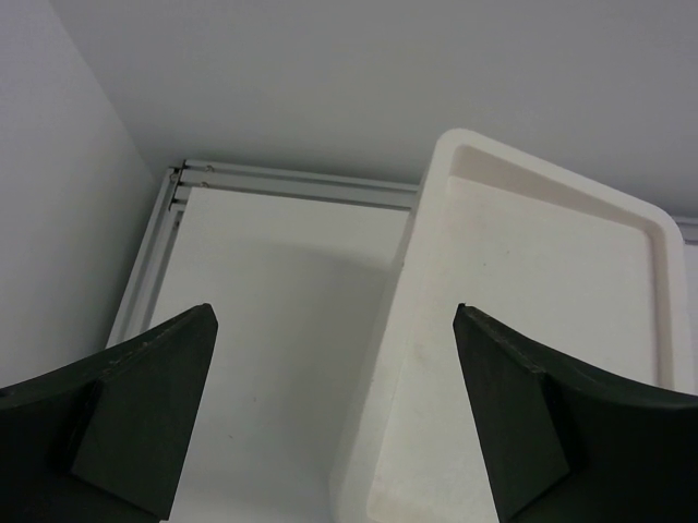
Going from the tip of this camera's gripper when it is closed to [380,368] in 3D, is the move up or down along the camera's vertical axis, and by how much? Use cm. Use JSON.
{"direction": "down", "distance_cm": 3.8}

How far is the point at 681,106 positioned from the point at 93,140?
2.200 ft

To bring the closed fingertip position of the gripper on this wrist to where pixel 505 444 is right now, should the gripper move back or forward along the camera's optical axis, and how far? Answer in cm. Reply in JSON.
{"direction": "back", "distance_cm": 4.8}

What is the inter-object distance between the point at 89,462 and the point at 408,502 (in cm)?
19.4

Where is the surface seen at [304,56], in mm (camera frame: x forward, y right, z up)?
(455, -52, 220)

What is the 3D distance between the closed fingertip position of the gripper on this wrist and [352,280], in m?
0.391

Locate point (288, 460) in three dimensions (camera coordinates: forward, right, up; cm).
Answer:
(44.4, -6.8, -20.8)

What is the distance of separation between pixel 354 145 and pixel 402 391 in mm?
401

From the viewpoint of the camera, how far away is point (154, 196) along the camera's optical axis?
676 mm

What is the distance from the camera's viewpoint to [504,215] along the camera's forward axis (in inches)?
12.34

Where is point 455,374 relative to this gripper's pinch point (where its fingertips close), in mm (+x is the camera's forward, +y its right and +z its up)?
(113, 70, -51)

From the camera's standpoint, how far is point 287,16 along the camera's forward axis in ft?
1.337

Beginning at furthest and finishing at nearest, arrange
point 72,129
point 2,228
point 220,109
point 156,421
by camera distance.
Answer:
point 220,109, point 72,129, point 2,228, point 156,421

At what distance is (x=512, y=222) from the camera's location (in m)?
0.311

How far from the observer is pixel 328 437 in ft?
1.504

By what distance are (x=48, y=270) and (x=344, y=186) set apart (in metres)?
0.369

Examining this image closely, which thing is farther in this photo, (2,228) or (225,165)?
(225,165)

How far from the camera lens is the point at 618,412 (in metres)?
0.058

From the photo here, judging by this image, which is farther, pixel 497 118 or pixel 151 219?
pixel 151 219

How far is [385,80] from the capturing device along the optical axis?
0.474 m

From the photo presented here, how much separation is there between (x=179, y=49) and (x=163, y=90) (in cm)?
8.1

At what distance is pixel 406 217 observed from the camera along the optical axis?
583mm

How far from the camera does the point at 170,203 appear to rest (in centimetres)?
60.2

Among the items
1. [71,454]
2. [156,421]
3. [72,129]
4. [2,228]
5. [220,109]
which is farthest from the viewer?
[220,109]

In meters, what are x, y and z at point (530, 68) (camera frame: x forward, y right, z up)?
(0.434, 0.182, 0.199)

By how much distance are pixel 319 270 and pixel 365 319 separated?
0.087 metres

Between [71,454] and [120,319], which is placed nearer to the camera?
[71,454]
